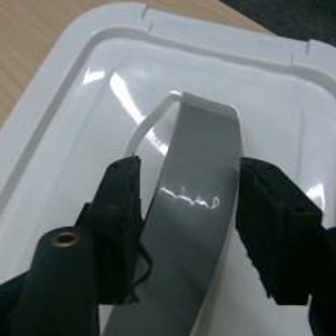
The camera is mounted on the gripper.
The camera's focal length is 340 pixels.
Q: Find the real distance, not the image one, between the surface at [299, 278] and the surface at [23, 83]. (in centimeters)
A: 32.2 cm
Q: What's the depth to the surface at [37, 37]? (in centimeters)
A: 35.4 cm
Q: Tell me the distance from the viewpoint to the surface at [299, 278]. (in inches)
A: 3.1 in
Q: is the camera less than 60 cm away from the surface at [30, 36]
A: Yes
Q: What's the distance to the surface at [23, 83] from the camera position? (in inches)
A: 12.9 in
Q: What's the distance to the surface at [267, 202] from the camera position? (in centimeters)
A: 8.2 cm
